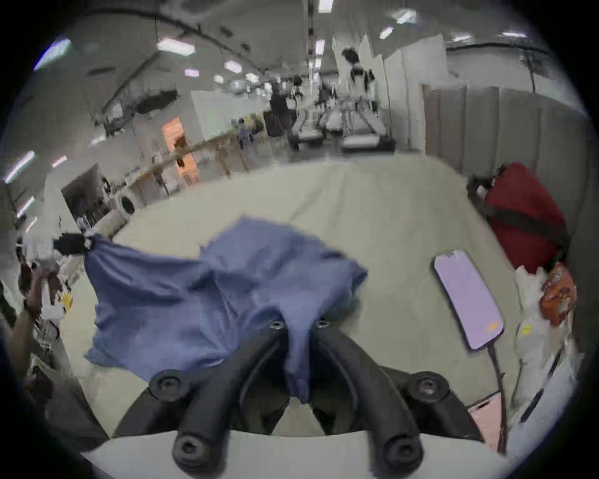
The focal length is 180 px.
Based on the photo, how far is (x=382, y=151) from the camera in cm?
182.7

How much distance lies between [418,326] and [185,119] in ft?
26.47

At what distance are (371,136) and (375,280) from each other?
7.242 feet

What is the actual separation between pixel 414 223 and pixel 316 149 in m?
3.46

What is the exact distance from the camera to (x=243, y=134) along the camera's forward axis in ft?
17.16

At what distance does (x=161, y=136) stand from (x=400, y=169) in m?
8.75

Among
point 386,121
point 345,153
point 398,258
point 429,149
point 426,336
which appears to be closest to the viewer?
point 426,336

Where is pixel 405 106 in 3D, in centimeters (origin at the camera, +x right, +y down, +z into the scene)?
(176.1, -222.5, 205.1)

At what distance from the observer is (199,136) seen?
5355 mm

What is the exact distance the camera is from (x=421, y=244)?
0.888 feet

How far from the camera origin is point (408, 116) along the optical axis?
207.3 cm

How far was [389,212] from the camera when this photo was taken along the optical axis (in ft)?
1.18

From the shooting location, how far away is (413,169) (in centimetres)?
53.5

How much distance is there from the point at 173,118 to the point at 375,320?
331.41 inches

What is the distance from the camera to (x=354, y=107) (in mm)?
1736

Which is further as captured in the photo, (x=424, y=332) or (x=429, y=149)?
(x=429, y=149)

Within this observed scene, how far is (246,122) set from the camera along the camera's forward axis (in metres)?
5.20

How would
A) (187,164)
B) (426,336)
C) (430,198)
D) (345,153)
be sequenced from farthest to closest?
(187,164)
(345,153)
(430,198)
(426,336)

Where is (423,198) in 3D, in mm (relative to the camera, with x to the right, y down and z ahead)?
(317, -106, 376)

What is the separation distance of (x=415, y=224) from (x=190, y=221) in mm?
687

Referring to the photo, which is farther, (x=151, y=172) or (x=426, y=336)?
(x=151, y=172)

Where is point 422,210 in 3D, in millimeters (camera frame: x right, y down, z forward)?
(283, -67, 340)

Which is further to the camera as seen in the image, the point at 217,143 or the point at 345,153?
the point at 345,153
